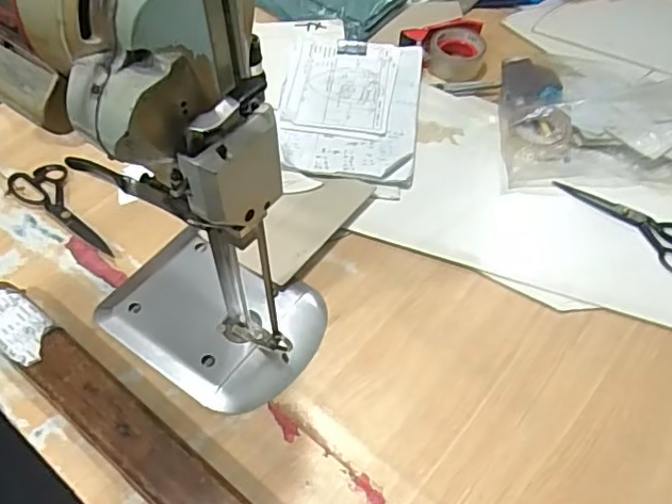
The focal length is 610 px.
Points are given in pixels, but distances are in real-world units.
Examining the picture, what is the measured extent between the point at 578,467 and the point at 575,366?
12.2 centimetres

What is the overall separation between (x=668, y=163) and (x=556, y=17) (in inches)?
15.44

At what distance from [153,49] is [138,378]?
0.451 metres

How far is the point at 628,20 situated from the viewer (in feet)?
3.723

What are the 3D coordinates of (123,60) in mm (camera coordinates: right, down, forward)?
(-130, -117, 373)

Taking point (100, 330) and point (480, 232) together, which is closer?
point (100, 330)

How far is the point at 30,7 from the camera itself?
1.240 ft

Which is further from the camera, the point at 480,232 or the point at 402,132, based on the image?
the point at 402,132

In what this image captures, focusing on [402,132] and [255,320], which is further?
[402,132]

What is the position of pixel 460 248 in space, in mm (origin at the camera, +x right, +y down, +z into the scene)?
(171, -4, 844)

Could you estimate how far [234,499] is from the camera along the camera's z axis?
58.3cm

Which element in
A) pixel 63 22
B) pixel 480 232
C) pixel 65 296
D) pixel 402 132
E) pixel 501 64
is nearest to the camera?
pixel 63 22

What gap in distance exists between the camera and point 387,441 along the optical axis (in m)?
0.670

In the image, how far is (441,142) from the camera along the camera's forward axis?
94.3cm

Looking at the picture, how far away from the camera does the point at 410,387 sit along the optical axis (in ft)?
2.313

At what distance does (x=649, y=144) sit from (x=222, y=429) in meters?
0.716

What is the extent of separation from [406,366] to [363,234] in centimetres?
19.6

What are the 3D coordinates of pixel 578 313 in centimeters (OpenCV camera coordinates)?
(30.3, 7.7, 77.1)

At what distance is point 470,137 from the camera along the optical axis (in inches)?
37.51

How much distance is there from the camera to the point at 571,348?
74.4 centimetres

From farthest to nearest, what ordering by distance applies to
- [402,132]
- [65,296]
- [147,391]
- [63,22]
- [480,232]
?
[402,132]
[480,232]
[65,296]
[147,391]
[63,22]

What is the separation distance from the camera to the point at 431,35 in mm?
1036

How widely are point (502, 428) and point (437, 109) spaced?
51.7cm
